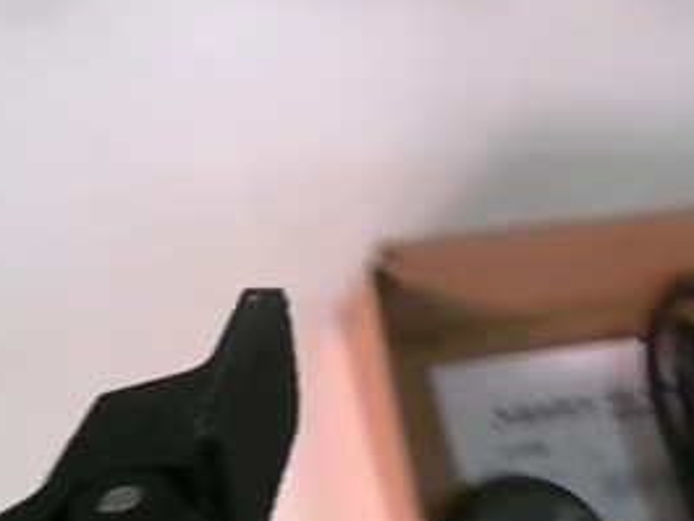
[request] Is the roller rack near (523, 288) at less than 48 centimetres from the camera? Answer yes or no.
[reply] roller rack not visible
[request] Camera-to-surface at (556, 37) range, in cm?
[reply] roughly 47.1 centimetres
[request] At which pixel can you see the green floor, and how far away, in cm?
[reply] not in the image
